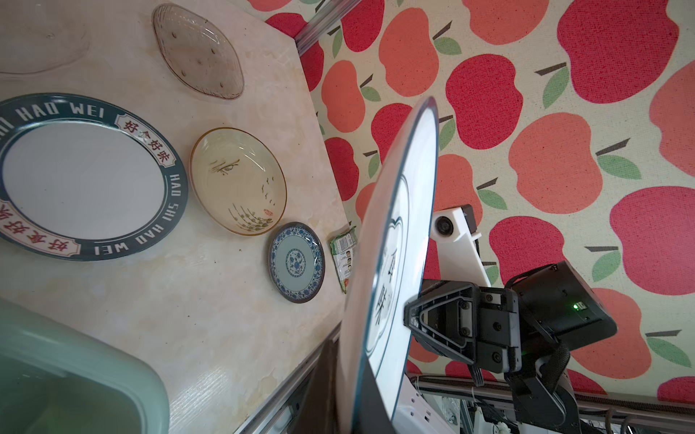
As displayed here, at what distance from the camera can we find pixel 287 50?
0.656 metres

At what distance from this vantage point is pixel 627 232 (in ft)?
1.483

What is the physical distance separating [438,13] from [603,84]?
1.133 ft

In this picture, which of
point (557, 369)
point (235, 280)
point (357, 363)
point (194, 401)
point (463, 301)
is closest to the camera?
point (357, 363)

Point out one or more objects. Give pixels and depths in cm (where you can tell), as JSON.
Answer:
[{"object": "lettered plate", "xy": [82, 180], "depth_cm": 27.9}, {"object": "blue-patterned plate", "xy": [297, 263], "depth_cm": 50.3}, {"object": "green packet", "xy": [344, 259], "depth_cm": 61.9}, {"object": "cream plate", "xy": [239, 180], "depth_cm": 44.2}, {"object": "white ringed plate", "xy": [395, 225]}]

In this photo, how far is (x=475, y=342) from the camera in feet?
0.719

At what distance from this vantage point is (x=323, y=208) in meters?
0.622

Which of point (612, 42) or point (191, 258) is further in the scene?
point (612, 42)

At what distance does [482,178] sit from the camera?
0.560 m

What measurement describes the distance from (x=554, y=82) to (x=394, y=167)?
59.6 cm

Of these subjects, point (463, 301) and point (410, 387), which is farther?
point (410, 387)

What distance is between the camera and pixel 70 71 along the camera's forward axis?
0.960ft

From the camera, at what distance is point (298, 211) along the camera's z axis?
54.6 centimetres

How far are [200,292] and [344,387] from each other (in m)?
0.355

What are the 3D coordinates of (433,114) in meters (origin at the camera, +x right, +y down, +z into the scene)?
(0.046, -0.047, 0.123)

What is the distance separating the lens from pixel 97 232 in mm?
278

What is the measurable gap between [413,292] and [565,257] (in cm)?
50.5

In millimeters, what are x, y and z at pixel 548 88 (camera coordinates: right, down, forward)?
(404, -228, 474)
